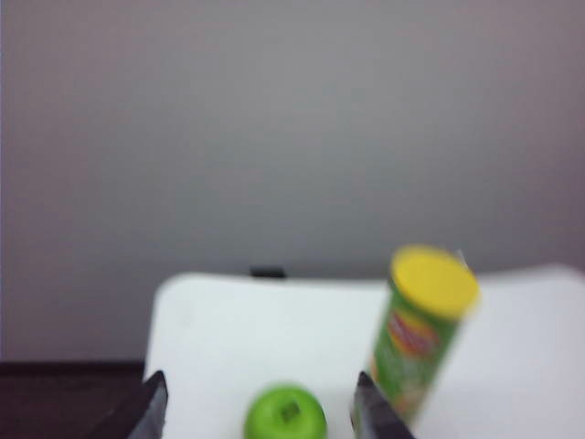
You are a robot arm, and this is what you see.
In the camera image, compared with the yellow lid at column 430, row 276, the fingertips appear lower.
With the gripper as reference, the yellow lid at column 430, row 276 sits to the right.
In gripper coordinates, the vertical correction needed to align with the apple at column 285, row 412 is 26.7 cm down.
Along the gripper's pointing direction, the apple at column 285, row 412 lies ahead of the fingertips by 19.0 cm.
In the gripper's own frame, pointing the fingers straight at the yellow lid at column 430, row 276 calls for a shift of 11.7 cm to the right and 13.2 cm down.
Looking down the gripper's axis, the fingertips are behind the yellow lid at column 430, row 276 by 22.1 cm.
